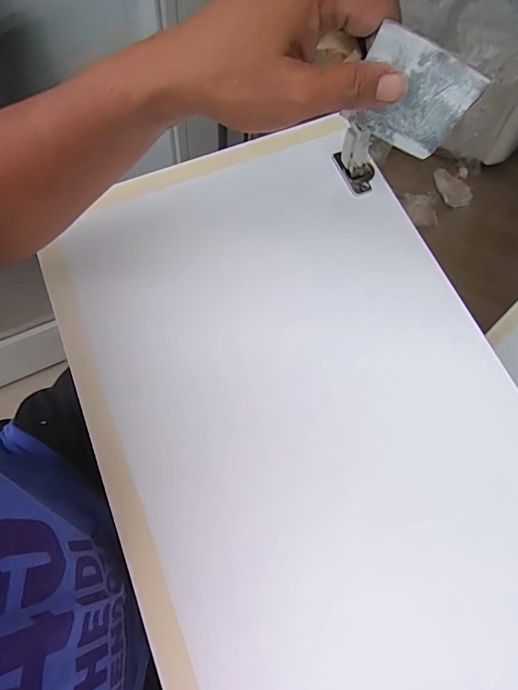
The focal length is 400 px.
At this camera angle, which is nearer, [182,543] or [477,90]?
[477,90]

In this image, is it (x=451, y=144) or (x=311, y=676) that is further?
(x=451, y=144)

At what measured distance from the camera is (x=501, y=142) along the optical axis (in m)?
1.318

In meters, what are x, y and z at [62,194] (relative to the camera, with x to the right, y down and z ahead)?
(-0.141, -0.107, 0.289)

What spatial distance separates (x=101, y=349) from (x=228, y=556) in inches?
10.97

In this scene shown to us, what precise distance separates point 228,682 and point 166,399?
0.958ft

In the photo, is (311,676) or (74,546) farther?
(311,676)

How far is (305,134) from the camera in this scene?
466 mm

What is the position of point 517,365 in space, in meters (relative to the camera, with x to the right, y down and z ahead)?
(0.621, 0.049, 0.971)

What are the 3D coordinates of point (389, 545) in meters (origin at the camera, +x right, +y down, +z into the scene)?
(0.147, 0.226, 0.455)

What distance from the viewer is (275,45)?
200mm

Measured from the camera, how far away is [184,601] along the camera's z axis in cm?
44.4

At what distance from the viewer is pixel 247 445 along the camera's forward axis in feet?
1.658

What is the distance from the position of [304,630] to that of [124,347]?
0.360 m

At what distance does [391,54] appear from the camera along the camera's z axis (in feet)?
0.715

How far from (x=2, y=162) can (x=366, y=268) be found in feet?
1.108

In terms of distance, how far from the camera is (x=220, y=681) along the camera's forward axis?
0.395 meters

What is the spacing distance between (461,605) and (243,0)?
52.8 centimetres

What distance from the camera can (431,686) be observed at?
0.371 meters

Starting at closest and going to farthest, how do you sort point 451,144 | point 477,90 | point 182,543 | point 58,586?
point 477,90, point 58,586, point 182,543, point 451,144

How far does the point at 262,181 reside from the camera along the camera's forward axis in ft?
1.467

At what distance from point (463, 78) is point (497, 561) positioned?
1.464ft

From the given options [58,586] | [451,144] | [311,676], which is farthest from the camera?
[451,144]
